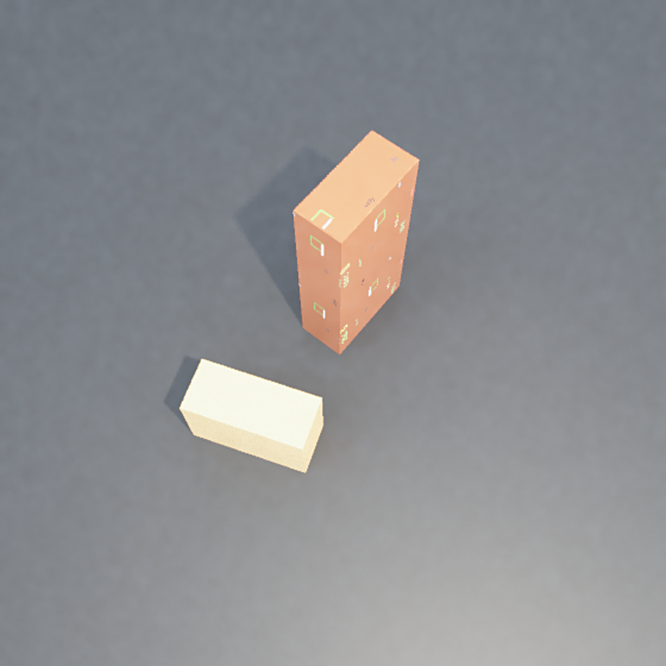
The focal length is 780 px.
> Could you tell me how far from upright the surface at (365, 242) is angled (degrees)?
Approx. 0°
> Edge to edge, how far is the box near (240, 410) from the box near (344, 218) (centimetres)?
Approx. 4.9 cm
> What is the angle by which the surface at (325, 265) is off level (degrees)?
Approx. 90°
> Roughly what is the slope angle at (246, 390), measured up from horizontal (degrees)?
Approx. 0°
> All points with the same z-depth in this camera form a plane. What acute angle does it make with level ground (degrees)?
Approx. 25°
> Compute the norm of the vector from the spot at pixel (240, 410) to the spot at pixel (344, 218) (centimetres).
Approx. 12.5 cm
